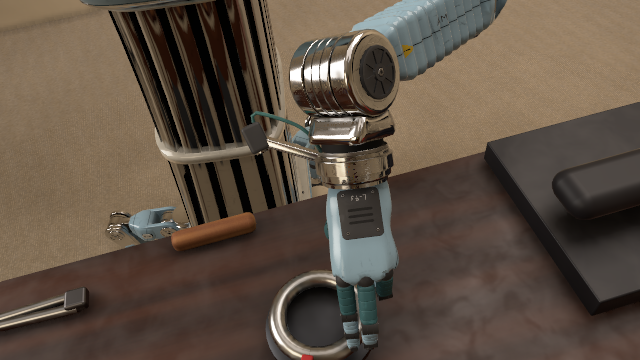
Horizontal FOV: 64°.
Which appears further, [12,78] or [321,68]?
[12,78]

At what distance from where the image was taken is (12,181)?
5.774ft

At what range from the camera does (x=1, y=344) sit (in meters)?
0.552

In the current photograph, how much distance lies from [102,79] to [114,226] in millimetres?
1050

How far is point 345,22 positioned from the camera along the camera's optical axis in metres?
2.210

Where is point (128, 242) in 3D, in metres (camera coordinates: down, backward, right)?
(0.158, -1.308, -0.485)

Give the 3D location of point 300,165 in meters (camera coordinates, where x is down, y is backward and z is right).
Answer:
(-0.037, -1.309, -0.049)

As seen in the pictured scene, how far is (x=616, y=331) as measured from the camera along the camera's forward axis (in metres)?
0.503

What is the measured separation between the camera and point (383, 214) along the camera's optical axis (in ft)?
1.386

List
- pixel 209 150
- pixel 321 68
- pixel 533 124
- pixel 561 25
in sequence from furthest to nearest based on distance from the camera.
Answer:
pixel 561 25, pixel 533 124, pixel 209 150, pixel 321 68

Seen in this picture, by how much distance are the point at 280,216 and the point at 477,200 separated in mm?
239

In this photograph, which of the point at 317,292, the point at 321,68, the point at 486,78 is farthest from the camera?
the point at 486,78

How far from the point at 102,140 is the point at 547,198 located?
5.427 ft

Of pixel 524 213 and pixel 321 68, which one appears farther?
pixel 524 213

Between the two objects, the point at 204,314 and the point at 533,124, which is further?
the point at 533,124

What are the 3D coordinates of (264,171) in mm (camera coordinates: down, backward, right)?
(-17, -1006, -108)

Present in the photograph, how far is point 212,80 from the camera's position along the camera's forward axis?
86.1 cm

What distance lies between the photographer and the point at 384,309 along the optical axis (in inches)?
21.22

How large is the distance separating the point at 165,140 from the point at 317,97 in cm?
59.5

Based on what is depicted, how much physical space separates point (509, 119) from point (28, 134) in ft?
5.676

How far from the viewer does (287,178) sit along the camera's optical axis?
3.412ft

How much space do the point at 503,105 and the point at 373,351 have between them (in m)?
1.471

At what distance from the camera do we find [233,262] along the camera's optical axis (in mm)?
593
